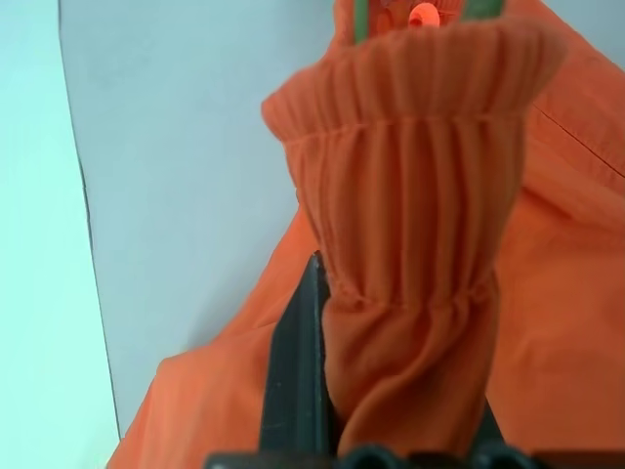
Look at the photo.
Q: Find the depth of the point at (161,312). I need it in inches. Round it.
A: 10 in
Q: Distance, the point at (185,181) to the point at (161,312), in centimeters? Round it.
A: 9 cm
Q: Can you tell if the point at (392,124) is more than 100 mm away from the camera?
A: no
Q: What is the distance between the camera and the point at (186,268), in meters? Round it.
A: 0.26 m
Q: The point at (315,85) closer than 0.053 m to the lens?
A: no
